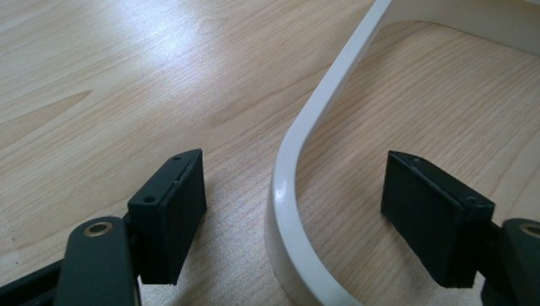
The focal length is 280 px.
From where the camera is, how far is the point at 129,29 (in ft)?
0.513

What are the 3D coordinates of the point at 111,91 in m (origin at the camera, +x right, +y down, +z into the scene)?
(-0.077, -0.030, 0.133)

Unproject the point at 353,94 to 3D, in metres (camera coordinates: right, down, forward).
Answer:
(0.040, -0.028, 0.134)

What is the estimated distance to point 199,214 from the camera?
0.095m

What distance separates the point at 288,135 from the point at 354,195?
0.046 metres

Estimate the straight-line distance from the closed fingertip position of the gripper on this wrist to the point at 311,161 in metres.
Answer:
0.009

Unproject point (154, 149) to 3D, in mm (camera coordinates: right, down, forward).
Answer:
(-49, -1, 118)

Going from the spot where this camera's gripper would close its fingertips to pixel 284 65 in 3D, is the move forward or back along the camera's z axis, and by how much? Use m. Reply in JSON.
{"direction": "forward", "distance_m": 0.029}

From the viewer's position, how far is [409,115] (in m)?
0.128

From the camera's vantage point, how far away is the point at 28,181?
110 mm

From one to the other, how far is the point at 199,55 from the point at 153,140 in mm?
55

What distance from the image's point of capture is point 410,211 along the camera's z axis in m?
0.078

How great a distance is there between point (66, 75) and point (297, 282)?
0.488 ft

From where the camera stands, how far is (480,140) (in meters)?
0.121

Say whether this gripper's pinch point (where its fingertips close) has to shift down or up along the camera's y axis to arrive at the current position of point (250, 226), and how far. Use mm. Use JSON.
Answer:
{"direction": "down", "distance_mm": 20}

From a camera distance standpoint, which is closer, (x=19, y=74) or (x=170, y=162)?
(x=170, y=162)

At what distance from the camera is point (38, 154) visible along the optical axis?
116 mm

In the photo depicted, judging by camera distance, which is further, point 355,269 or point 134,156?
point 134,156

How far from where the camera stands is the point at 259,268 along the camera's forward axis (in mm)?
95

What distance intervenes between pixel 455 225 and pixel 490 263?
0.010 m

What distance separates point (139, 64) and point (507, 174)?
0.581 ft

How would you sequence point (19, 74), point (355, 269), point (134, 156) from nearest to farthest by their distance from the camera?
1. point (355, 269)
2. point (134, 156)
3. point (19, 74)

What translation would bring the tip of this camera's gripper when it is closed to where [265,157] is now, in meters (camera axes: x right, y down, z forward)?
(-0.011, -0.006, 0.003)

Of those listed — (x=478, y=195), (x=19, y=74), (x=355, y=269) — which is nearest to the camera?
(x=478, y=195)

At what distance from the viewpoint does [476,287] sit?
8.1cm

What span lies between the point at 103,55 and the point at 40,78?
0.032 meters
